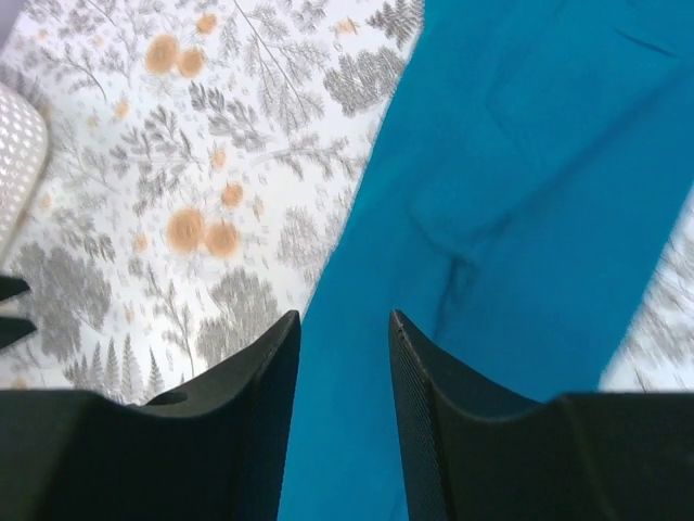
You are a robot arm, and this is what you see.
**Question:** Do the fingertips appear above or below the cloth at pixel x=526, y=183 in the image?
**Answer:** below

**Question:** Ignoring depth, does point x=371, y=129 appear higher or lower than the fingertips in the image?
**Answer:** higher

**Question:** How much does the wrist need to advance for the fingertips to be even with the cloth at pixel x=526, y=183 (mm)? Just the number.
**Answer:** 135

